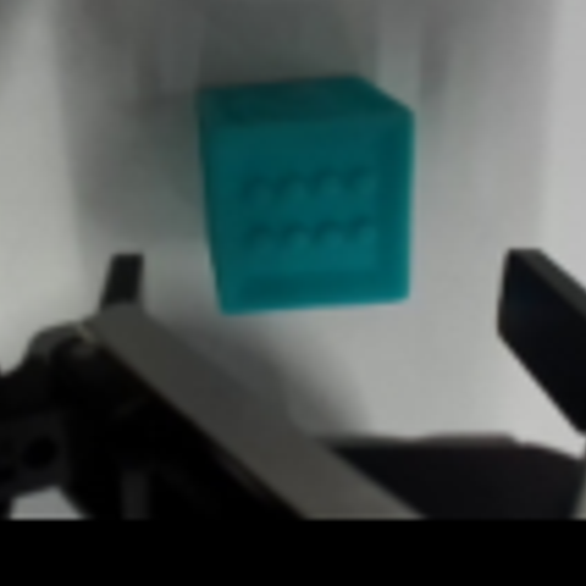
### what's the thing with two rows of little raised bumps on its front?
it's a teal cube, like a toy block.

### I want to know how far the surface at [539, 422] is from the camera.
11.3 inches.

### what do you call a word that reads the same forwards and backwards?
a palindrome

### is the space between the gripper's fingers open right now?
yes, the fingers are spread apart with nothing clamped between them.

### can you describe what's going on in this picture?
a teal block with raised bumps sits on a pale, greyish-white surface. the dark parts of a gripper reach in from the lower left and the right, and the image is a bit blurry.

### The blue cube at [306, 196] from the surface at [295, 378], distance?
4.0 inches.

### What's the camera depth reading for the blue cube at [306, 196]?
7.0 inches.

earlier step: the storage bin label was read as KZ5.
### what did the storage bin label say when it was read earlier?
the storage bin label said KZ5.

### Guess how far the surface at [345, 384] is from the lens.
10.4 inches.

